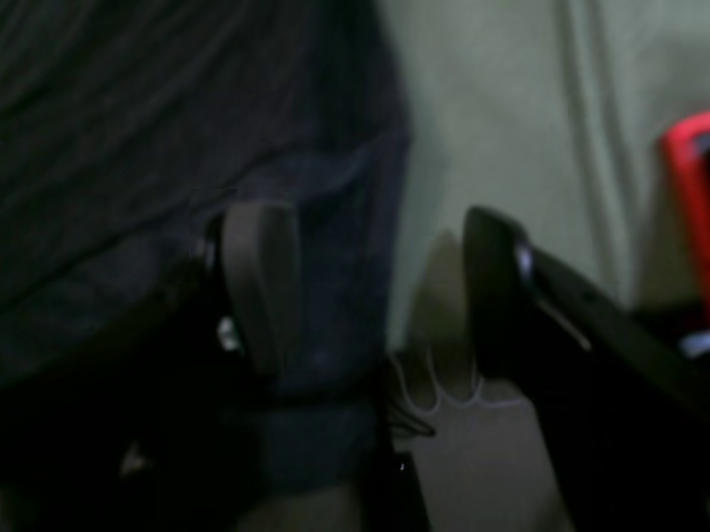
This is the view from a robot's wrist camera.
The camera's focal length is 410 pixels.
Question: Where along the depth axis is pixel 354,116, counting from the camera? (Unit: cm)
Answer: 13.0 cm

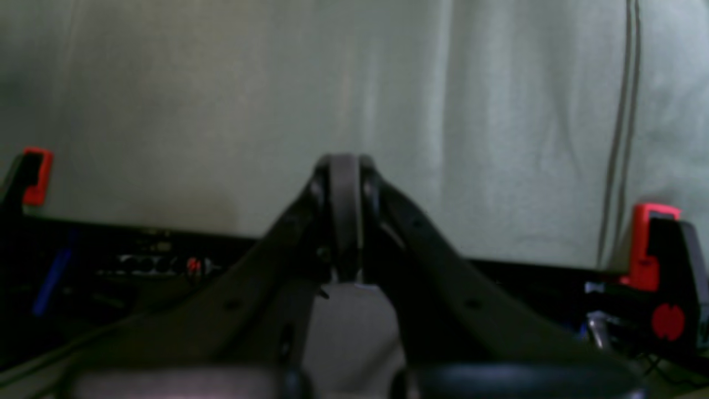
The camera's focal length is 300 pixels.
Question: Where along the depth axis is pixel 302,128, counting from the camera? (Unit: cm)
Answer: 18.1 cm

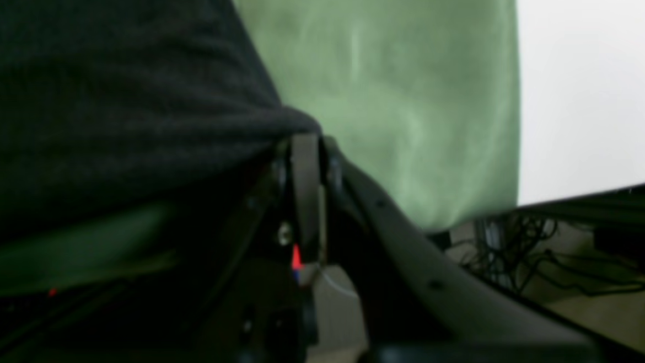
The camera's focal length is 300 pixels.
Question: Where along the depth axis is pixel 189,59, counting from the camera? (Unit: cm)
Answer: 14.0 cm

